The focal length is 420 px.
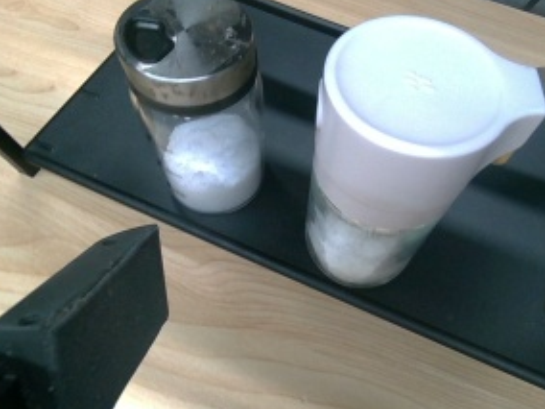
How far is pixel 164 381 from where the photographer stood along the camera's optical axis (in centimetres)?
22.7

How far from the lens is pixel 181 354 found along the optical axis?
233 mm

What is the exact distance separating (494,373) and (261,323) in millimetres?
134

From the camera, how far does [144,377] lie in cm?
22.8

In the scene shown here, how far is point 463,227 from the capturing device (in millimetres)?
257

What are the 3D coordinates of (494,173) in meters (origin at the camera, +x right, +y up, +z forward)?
(0.154, 0.021, 0.275)

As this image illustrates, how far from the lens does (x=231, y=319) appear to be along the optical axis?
0.789 feet

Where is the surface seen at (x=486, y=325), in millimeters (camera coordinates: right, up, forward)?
(124, -70, 229)

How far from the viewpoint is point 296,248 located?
253mm

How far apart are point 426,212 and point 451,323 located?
0.107 metres

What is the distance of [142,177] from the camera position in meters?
0.281

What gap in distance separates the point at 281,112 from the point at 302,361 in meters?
0.171

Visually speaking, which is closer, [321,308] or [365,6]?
[321,308]

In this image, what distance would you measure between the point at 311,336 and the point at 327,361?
1.6 centimetres

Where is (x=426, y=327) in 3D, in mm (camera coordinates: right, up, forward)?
(89, -71, 230)

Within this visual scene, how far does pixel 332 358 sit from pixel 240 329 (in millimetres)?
54

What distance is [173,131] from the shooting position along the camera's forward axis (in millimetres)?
203

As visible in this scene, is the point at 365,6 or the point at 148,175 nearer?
the point at 148,175

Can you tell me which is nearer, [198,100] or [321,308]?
[198,100]

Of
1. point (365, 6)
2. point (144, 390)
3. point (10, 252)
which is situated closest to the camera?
point (144, 390)

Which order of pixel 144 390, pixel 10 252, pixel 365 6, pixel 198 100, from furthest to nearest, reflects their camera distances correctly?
pixel 365 6
pixel 10 252
pixel 144 390
pixel 198 100

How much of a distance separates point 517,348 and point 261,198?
0.574ft

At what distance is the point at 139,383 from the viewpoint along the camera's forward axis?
227 mm
